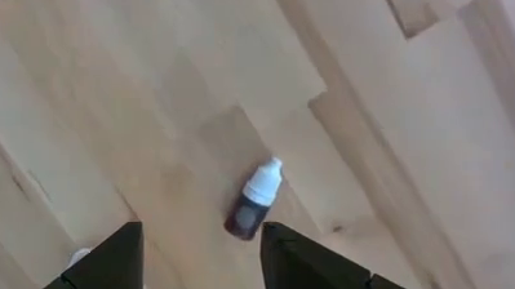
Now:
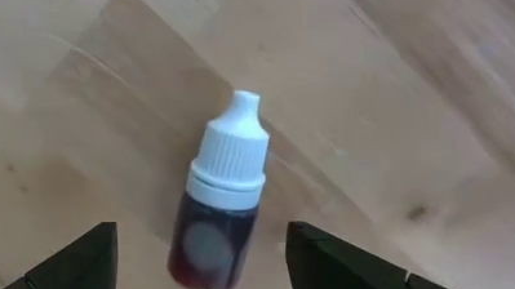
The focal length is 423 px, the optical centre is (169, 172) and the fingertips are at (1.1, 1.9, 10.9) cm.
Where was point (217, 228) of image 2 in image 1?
[252, 210]
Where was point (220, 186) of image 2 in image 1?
[258, 193]
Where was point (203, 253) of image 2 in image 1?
[243, 220]
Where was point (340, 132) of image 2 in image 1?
[311, 184]
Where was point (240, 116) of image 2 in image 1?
[273, 168]
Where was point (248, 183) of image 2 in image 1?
[269, 195]
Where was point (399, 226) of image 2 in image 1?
[330, 234]
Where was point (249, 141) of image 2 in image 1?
[274, 178]
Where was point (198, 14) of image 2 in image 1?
[265, 122]
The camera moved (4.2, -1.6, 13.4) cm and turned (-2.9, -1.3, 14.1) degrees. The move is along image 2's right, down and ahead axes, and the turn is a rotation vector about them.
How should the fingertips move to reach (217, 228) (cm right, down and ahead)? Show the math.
Same point in image 1: (252, 210)
Lens distortion: small
With the camera's turn undone = (252, 210) rotated by (2.9, 1.3, -14.1) degrees = (266, 166)
Disparity in y = 166 - 228 = -62 px
Pixels from centre = 166 - 172 = -6 px
Depth = (focal length × move down - pixels from centre × move ahead) / disparity = (423 × (-1.6) - (-6) × 13.4) / (-62) = (-676.8 - (-80.4)) / (-62) = -596.4 / (-62) = 9.6 cm
Right of the camera = (x - centre x) × depth / focal length = (217 - 169) × 9.6 / 423 = 1.1 cm
Down from the camera = (y - centre y) × depth / focal length = (228 - 172) × 9.6 / 423 = 1.3 cm
Offset = (right, down, depth) - fingertips = (1.1, 1.3, 9.6) - (1.1, 1.9, 10.9) = (0.0, -0.6, -1.3) cm
Between the fingers? yes
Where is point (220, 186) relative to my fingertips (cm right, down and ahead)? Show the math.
Same point in image 1: (258, 193)
Lens distortion: small
With the camera's turn undone = (258, 193) rotated by (2.9, 1.3, -14.1) degrees = (268, 148)
Disparity in x = 268 - 220 = 48 px
Pixels from centre = 268 - 169 = 99 px
Depth = (focal length × move right - pixels from centre × move ahead) / disparity = (423 × 4.2 - 99 × 13.4) / 48 = (1776.6 - 1326.6) / 48 = 450 / 48 = 9.4 cm
Right of the camera = (x - centre x) × depth / focal length = (220 - 169) × 9.4 / 423 = 1.1 cm
Down from the camera = (y - centre y) × depth / focal length = (186 - 172) × 9.4 / 423 = 0.3 cm
Offset = (right, down, depth) - fingertips = (1.1, 0.3, 9.4) - (1.1, 1.9, 10.9) = (0.0, -1.6, -1.5) cm
Between the fingers? no
